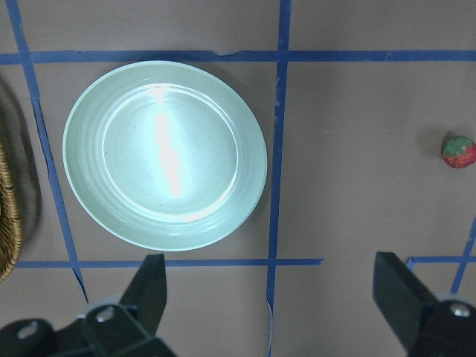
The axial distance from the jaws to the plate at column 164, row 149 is 20 centimetres.
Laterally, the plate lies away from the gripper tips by 10 centimetres to the left.
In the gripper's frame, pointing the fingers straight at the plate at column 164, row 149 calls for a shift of 10 centimetres to the left and 3 centimetres up.
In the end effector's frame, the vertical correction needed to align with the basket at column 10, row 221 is 4 centimetres down.
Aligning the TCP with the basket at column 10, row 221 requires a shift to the left.
